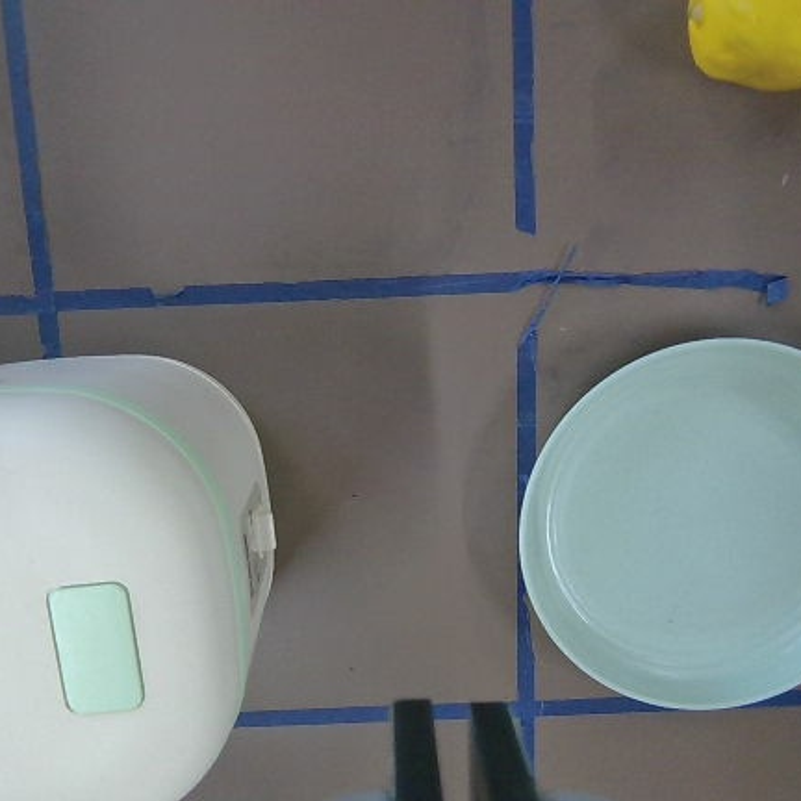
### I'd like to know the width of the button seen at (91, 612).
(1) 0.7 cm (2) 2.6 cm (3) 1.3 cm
2

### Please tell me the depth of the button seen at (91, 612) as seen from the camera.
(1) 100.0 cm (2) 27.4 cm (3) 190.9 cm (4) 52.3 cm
2

